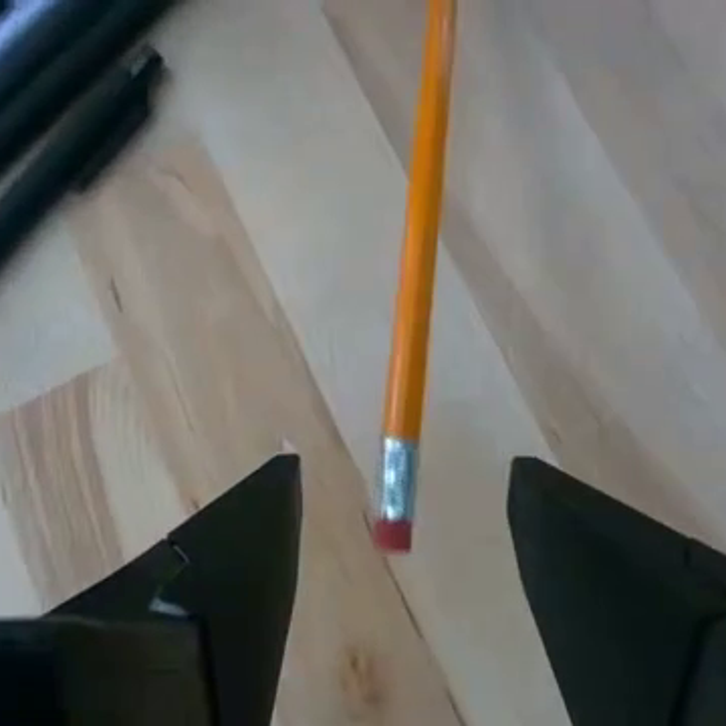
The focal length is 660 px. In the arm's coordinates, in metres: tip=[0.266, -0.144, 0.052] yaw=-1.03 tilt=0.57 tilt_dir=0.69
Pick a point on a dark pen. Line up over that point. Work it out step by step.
Dark pen: pixel (109, 113)
Going straight down, the gripper lands at: (408, 492)
Error right in the image ≈ -0.077 m
Error up in the image ≈ 0.100 m
Image right, in the arm's axes = (cos(yaw), sin(yaw)) = (cos(-1.03), sin(-1.03)) = (0.515, -0.857)
Image up, in the arm's axes = (-sin(yaw), cos(yaw)) = (0.857, 0.515)
Move = error right × image right + error up × image up = -0.077 × (0.515, -0.857) + 0.100 × (0.857, 0.515) = (0.046, 0.117) m
Target = tip + move = (0.266, -0.144) + (0.046, 0.117) = (0.312, -0.027) m
Distance to move = √(0.046² + 0.117²) = 0.126 m
Lined up already (within 0.02 m)? 0.126 ≥ 0.02, so no
